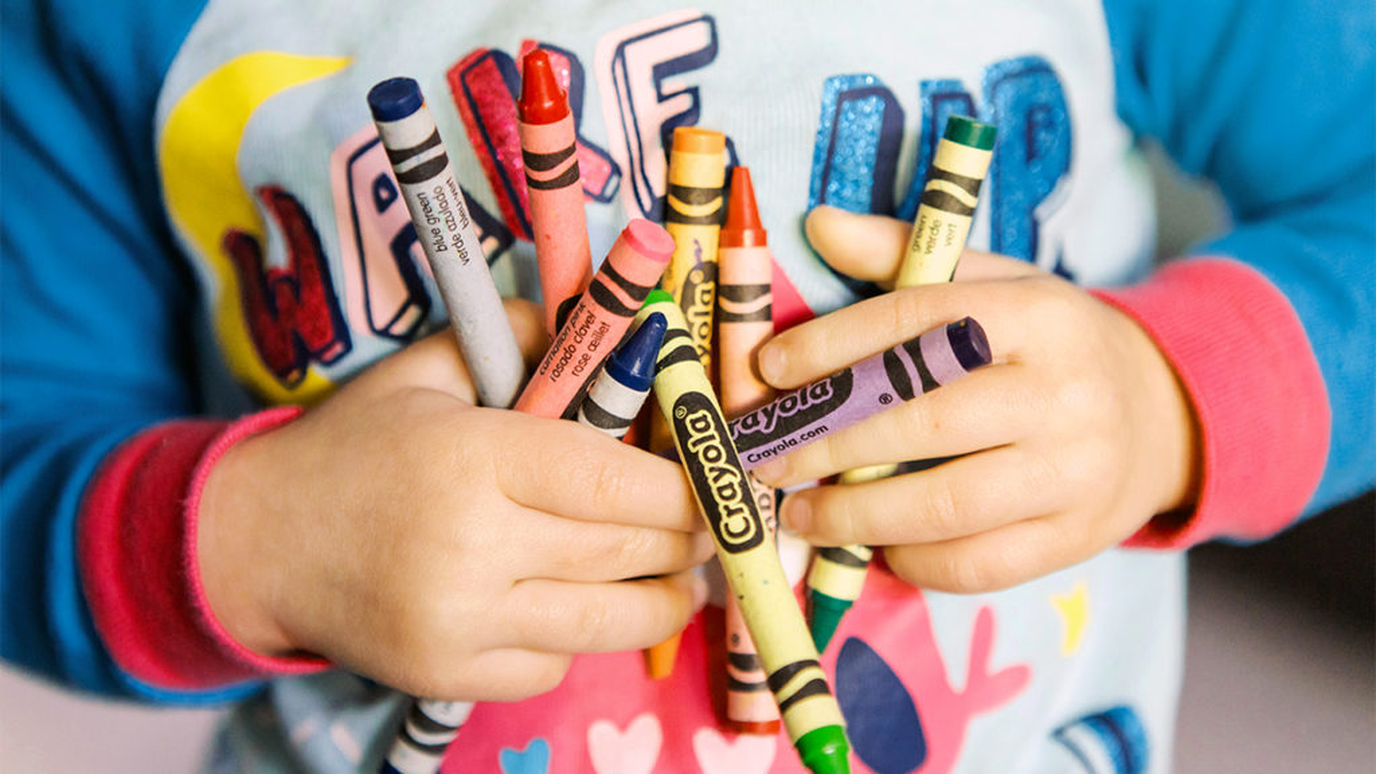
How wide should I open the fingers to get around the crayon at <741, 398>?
8 millimeters

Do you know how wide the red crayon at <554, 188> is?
9 millimeters

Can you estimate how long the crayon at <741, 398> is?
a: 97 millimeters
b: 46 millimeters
a

